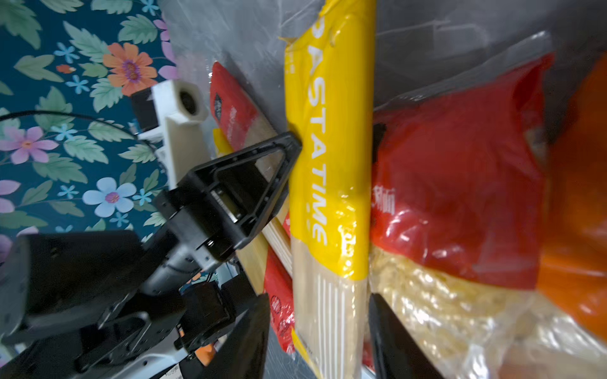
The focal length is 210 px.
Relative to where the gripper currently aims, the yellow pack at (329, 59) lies one centimetre to the right and nine centimetres up.
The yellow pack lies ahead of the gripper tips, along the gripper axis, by six centimetres.
